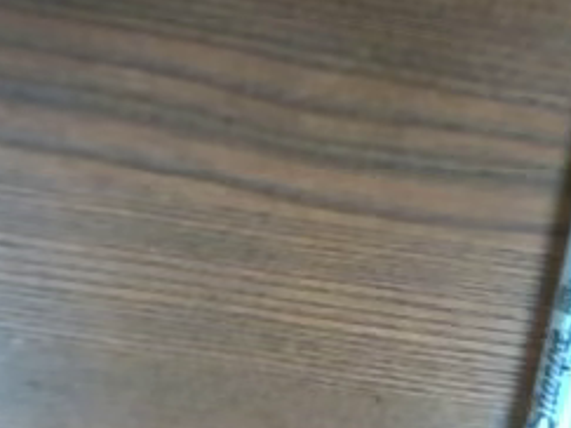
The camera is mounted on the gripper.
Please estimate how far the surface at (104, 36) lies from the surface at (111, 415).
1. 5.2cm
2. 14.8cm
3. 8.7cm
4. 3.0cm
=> 3
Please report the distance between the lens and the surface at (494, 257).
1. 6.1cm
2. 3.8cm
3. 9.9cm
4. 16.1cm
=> 4
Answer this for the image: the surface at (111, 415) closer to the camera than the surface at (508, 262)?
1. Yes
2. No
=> 2
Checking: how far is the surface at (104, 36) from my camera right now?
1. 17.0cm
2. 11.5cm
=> 1
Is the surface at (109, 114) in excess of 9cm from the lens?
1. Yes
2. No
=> 1
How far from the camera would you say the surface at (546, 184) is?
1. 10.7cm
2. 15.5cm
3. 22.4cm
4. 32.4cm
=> 2
